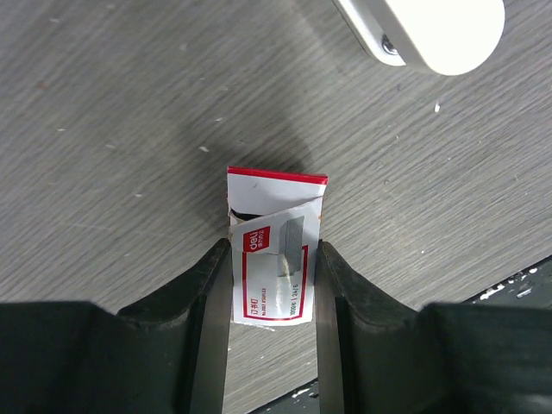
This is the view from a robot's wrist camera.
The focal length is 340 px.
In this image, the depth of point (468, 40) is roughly 3.3 inches.
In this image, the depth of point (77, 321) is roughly 1.4 inches.
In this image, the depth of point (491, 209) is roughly 6.6 inches.
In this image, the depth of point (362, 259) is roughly 6.9 inches.
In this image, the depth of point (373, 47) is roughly 4.4 inches.
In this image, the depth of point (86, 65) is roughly 4.4 inches.
